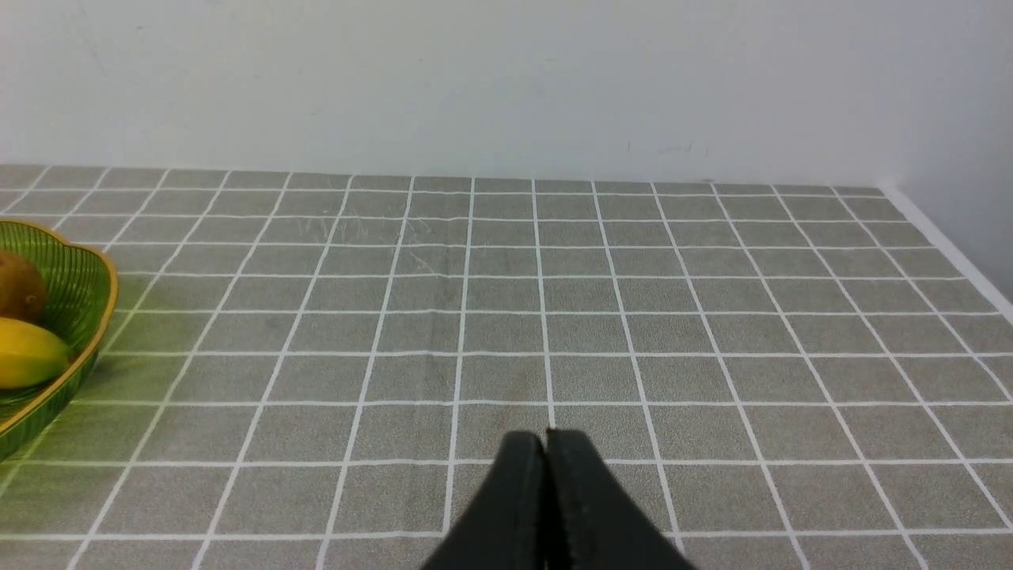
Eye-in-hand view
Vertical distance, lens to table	0.250 metres
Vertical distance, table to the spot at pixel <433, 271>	0.000 metres
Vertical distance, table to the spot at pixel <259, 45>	0.097 metres
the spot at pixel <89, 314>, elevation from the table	0.017 metres
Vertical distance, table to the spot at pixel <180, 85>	0.066 metres
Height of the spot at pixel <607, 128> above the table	0.043 metres
